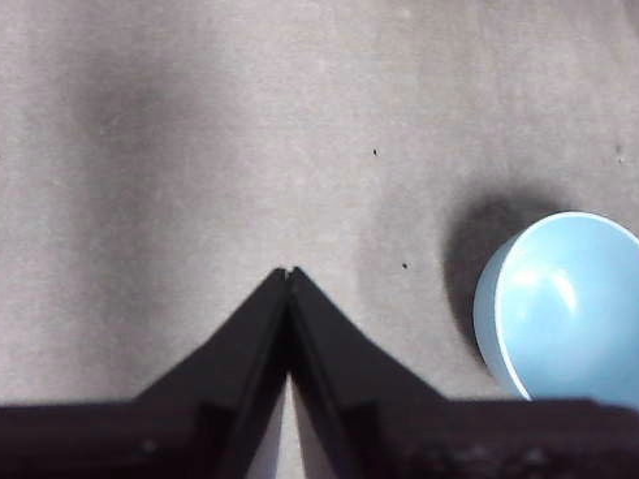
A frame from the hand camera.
**I want to know the distance between the gripper fingertips and the bowl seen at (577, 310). (in meters) Just the number.**
0.32

